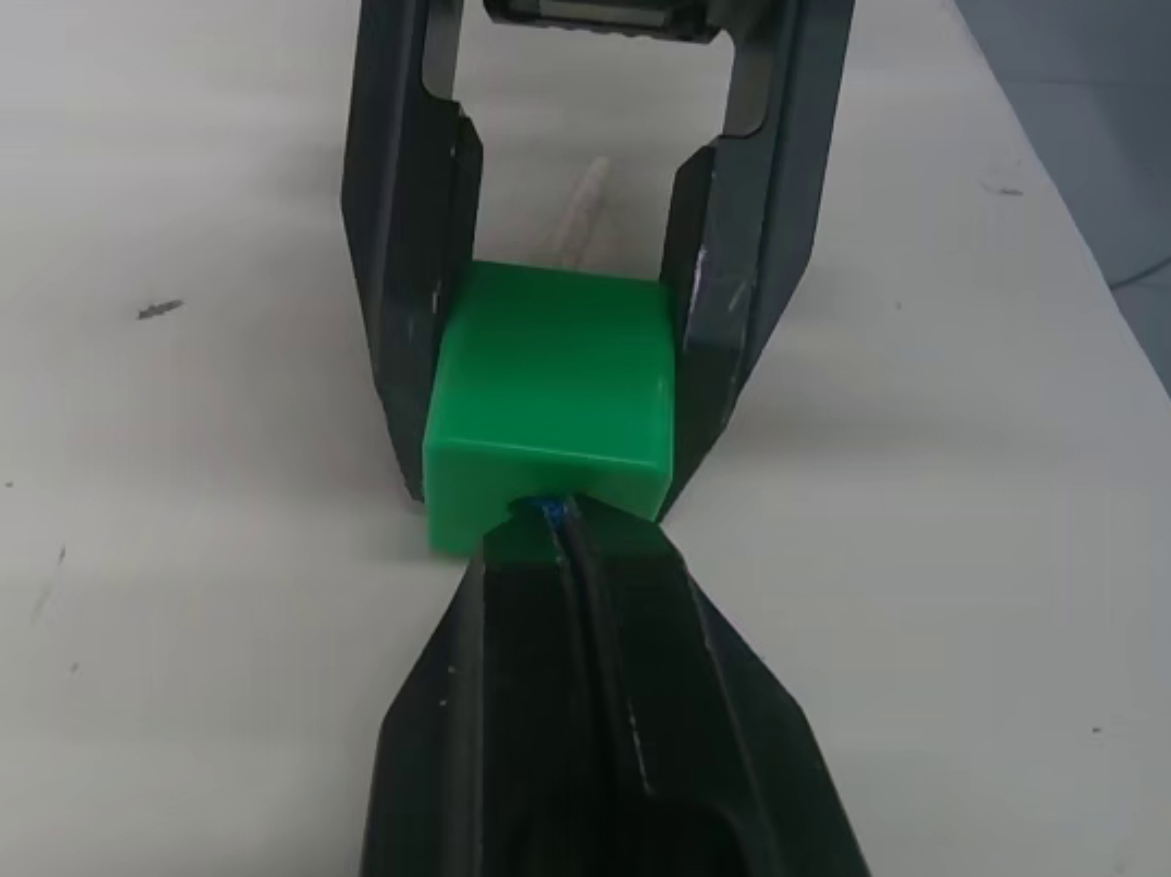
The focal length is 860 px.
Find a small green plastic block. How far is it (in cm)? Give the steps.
Pixel: (553, 403)
Endpoints: (432, 409), (673, 409)
Size in pixels = 673 - 432 = 241 px
Physical size ≈ 2.8 cm
Depth = focal length * physical size / size in pixels = 860 * 2.8 / 241 = 10.0 cm
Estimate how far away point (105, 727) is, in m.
0.102
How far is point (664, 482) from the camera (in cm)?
9.5
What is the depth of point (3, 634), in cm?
10.9
